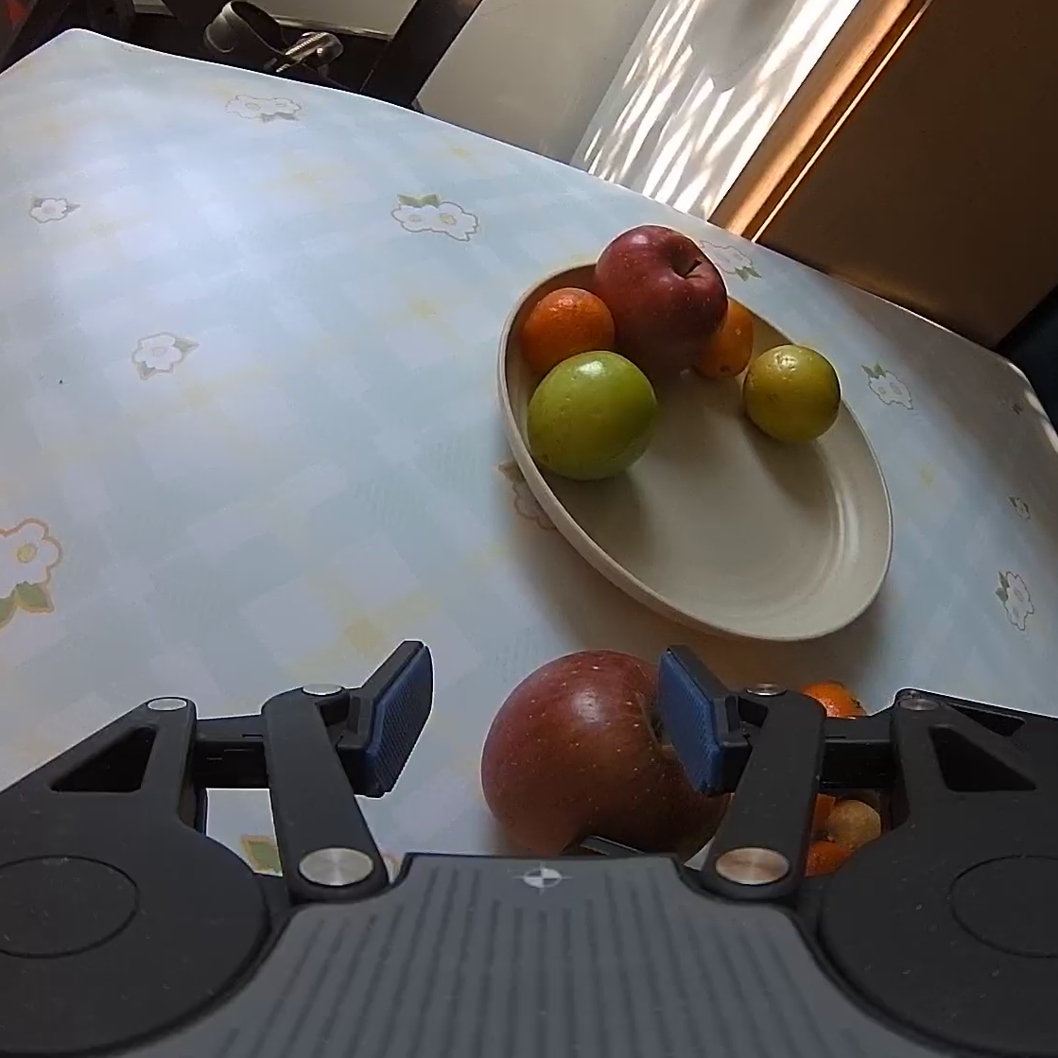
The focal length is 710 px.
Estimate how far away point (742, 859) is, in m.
0.062
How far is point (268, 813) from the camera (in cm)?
17.0
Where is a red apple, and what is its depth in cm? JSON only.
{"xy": [659, 285], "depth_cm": 27.5}
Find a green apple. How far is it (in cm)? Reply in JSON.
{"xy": [591, 417], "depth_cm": 24.2}
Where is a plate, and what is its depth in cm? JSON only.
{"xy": [737, 531], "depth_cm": 29.2}
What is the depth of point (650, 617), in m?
0.256
